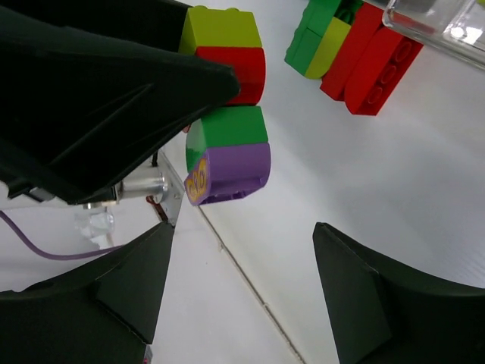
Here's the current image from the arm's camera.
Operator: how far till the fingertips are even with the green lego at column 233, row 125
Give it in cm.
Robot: 3.0 centimetres
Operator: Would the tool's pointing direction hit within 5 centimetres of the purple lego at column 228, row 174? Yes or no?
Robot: Yes
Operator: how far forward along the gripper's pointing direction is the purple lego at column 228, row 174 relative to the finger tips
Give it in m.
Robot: 0.011 metres
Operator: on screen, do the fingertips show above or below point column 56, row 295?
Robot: Above
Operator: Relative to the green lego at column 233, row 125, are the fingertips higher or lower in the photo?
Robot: Lower
